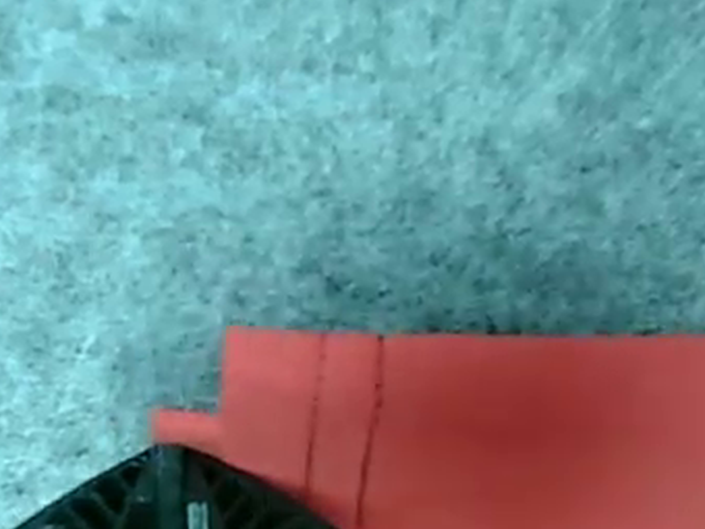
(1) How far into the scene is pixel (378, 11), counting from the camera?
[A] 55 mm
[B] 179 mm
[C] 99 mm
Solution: C
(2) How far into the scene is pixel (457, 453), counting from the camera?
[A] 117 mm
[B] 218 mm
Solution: A
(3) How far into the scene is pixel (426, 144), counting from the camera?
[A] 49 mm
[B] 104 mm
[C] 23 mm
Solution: B
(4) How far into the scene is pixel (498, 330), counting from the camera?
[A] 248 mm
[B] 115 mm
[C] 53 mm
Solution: B
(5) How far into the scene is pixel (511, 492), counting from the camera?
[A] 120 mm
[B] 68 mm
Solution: A
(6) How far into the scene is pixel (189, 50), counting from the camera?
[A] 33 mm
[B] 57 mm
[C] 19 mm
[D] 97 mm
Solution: D
